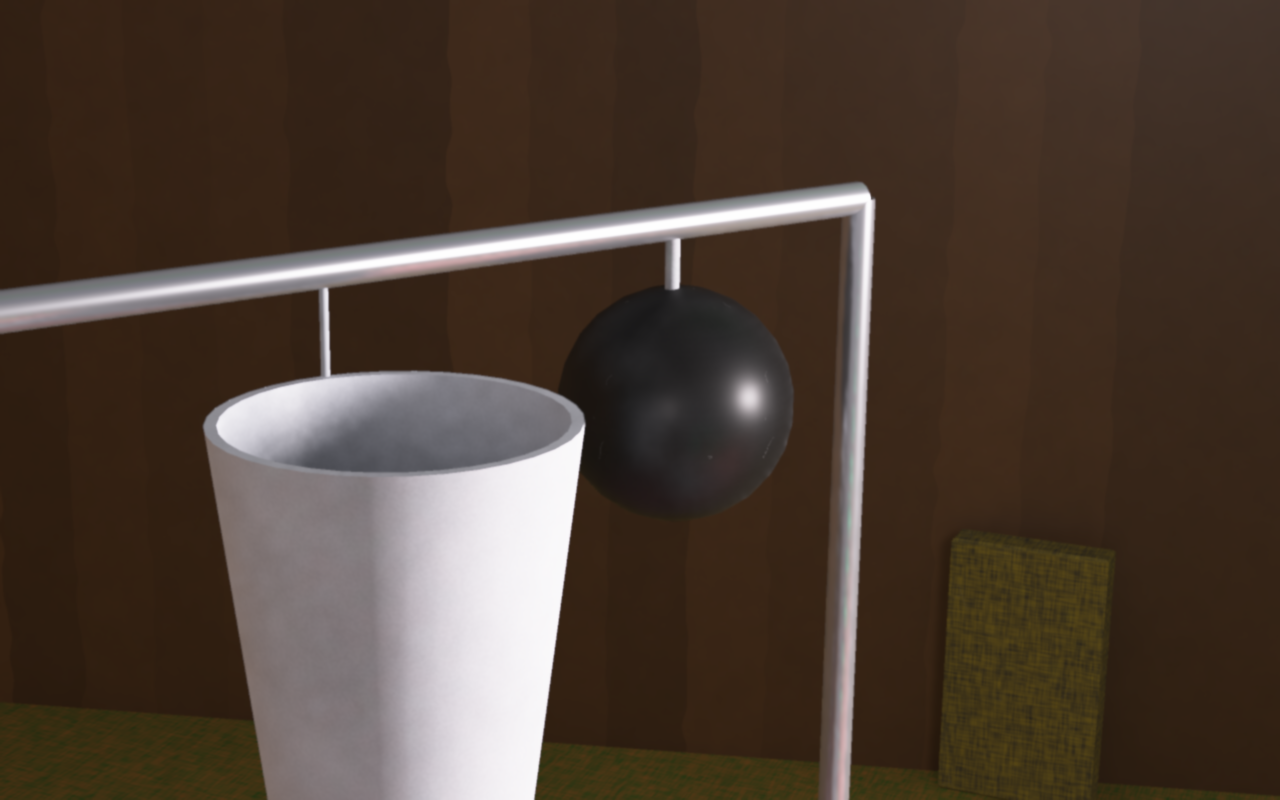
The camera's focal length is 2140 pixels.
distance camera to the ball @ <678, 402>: 0.6 meters
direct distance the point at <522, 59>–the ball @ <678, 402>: 2.5 meters
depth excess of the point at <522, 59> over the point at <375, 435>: 2.5 meters
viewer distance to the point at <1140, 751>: 3.2 meters
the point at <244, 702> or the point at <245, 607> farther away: The point at <244, 702>
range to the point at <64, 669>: 3.4 meters
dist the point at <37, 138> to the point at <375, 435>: 2.8 meters
